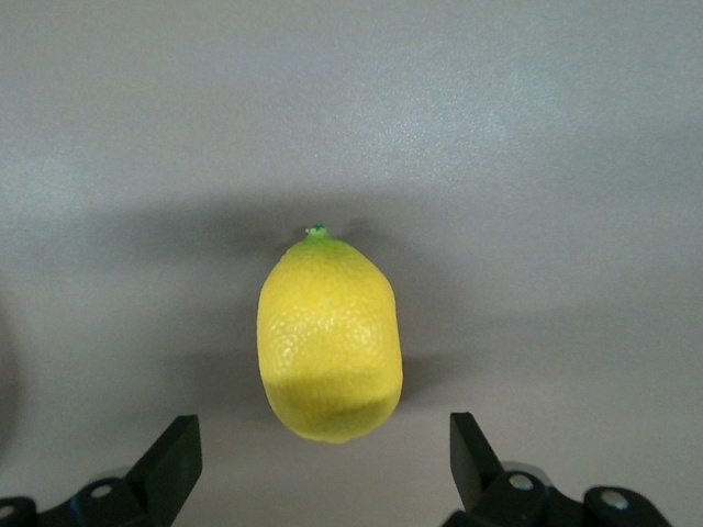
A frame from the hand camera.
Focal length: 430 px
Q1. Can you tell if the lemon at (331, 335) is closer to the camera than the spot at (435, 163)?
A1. yes

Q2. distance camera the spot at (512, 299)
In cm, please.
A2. 20.5 cm

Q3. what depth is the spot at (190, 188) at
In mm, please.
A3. 197 mm

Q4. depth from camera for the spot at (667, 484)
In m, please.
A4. 0.226 m

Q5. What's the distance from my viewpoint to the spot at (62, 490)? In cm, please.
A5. 23.3 cm

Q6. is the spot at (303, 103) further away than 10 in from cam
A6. no

